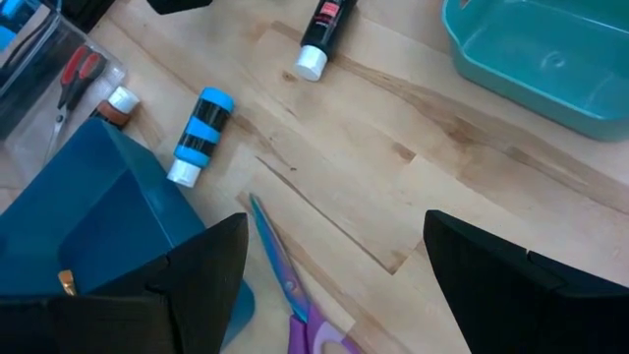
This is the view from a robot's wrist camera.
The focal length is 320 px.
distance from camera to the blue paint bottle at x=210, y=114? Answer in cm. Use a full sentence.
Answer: The depth of the blue paint bottle at x=210, y=114 is 31.6 centimeters.
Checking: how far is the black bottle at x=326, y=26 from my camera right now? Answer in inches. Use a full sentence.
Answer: The z-distance from the camera to the black bottle at x=326, y=26 is 11.6 inches.
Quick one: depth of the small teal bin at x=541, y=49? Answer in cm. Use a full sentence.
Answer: Seen from the camera, the small teal bin at x=541, y=49 lies at a depth of 24.6 centimeters.
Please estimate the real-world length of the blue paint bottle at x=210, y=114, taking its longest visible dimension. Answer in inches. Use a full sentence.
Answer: The true length of the blue paint bottle at x=210, y=114, not its pixel size, is 3.9 inches.
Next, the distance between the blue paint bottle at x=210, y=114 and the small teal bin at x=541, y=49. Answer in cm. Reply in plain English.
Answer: Straight-line distance, the blue paint bottle at x=210, y=114 to the small teal bin at x=541, y=49: 28.9 centimeters.
